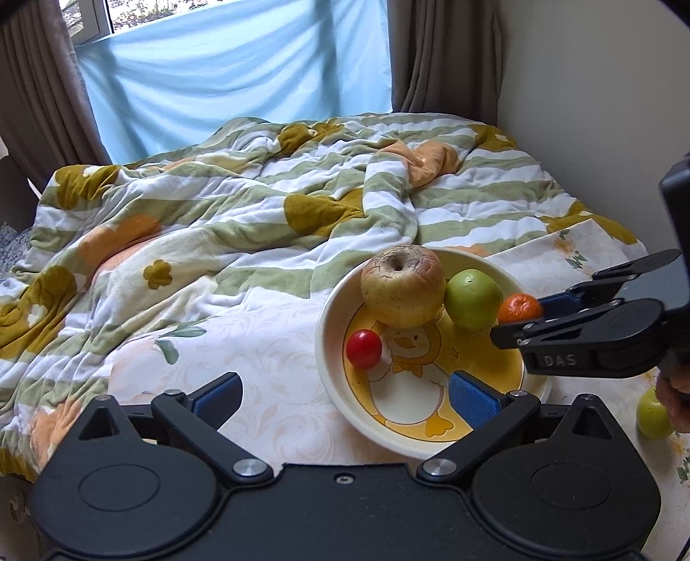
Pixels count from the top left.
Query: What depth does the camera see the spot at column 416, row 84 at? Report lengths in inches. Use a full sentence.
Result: The spot at column 416, row 84 lies at roughly 41.1 inches from the camera.
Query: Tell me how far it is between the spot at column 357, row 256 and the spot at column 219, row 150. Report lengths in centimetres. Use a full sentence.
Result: The spot at column 357, row 256 and the spot at column 219, row 150 sit about 71.8 centimetres from each other.
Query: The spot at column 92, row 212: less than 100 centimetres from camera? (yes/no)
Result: Yes.
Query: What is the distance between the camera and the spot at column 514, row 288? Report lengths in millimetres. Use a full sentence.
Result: Looking through the camera, the spot at column 514, row 288 is about 263 millimetres away.
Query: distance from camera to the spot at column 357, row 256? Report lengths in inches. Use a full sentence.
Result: From the viewpoint of this photo, the spot at column 357, row 256 is 19.8 inches away.
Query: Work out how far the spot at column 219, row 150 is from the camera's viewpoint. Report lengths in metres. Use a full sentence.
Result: The spot at column 219, row 150 sits 0.902 metres from the camera.
